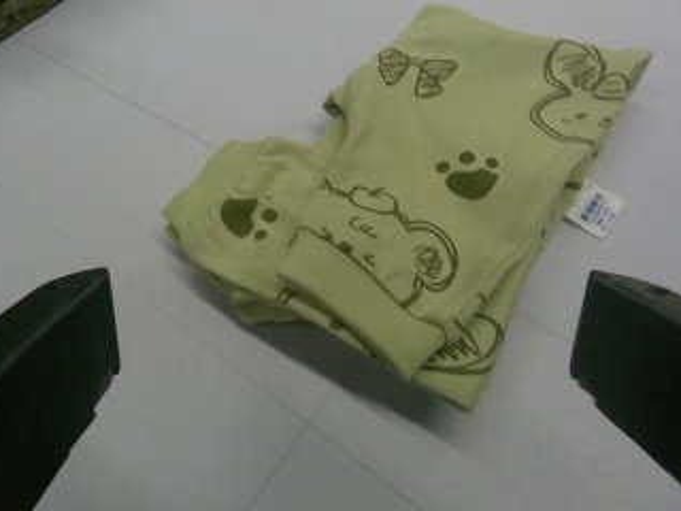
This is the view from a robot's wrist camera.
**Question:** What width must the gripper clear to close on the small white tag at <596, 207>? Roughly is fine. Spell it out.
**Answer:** Twenty millimetres.

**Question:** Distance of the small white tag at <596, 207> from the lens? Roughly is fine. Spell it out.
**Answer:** Two hundred twenty-six millimetres.

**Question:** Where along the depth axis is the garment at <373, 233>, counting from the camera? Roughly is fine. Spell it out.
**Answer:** One hundred eighty-nine millimetres.

